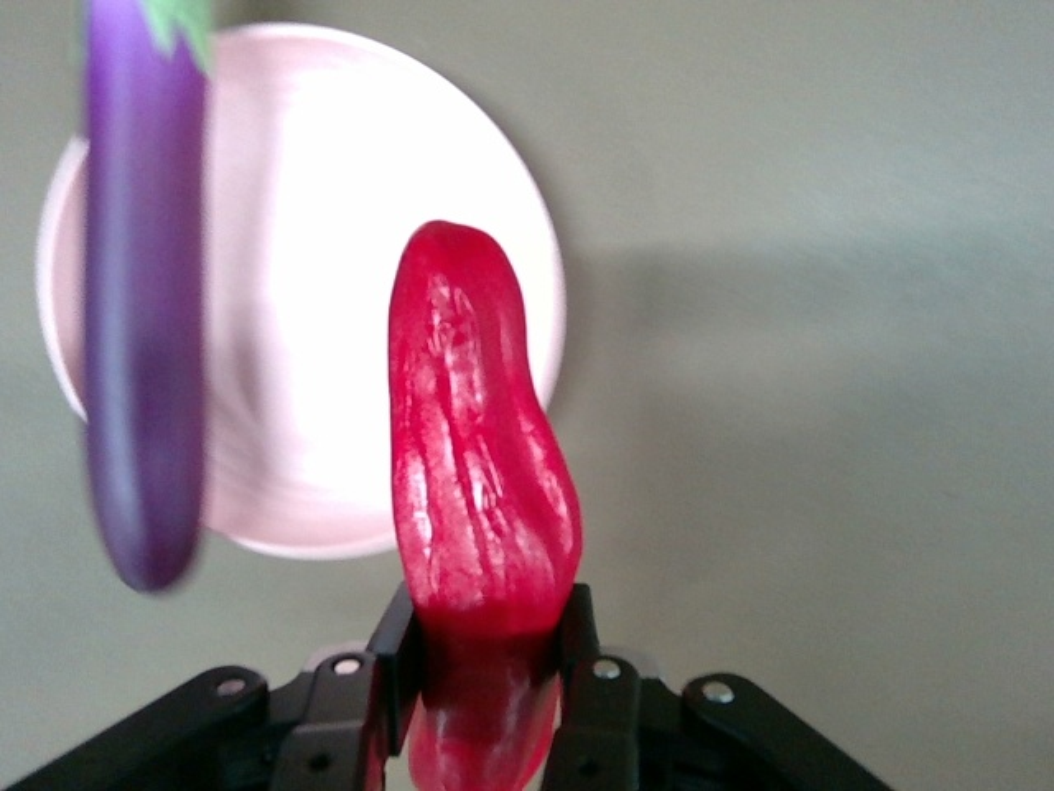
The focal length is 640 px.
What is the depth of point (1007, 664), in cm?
28.9
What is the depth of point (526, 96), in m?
0.25
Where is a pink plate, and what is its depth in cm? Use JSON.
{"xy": [341, 144], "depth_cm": 25.2}
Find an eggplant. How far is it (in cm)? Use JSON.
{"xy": [149, 81], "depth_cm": 19.5}
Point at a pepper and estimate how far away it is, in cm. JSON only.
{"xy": [485, 501], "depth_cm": 12.1}
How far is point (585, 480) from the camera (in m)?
0.28
